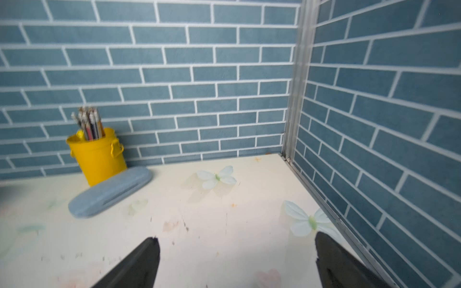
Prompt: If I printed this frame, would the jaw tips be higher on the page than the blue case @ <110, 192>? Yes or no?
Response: No

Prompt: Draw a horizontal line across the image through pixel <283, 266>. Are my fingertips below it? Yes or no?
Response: No

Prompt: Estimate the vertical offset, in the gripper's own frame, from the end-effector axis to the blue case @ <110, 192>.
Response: 0.149 m down

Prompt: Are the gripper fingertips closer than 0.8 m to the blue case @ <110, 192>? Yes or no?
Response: Yes

